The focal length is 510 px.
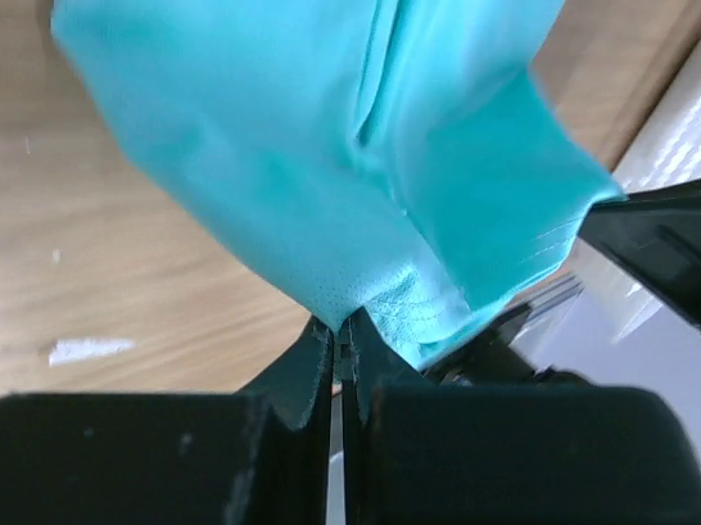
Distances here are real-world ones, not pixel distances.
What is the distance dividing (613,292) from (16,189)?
0.514 metres

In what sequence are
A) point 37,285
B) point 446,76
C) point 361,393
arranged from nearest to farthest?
point 361,393, point 37,285, point 446,76

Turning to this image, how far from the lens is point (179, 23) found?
5.60 inches

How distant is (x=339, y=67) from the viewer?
18.7 cm

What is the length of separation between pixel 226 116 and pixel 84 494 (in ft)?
0.494

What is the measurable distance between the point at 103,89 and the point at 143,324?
0.109m

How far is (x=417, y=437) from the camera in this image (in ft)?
0.107

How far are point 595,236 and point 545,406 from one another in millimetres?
225

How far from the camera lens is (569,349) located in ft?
2.688

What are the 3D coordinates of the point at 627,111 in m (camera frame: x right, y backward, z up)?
(0.234, -0.419, 0.128)

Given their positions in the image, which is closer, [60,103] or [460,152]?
[60,103]

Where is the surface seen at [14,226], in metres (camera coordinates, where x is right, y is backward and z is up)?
(-0.103, -0.153, 0.011)

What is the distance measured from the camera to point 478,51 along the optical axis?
23.6 centimetres

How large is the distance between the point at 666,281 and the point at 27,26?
10.57 inches

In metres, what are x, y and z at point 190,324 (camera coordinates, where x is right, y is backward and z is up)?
(-0.074, -0.235, -0.029)

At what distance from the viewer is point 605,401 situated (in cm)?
3.4

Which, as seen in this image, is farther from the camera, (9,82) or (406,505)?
(9,82)

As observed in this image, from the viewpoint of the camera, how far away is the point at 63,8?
0.400 feet

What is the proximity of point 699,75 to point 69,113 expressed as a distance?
1.576 ft

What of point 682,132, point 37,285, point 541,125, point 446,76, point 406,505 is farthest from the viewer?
point 682,132

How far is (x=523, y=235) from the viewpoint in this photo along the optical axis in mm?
229

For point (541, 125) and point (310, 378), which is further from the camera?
point (541, 125)

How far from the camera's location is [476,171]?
248mm
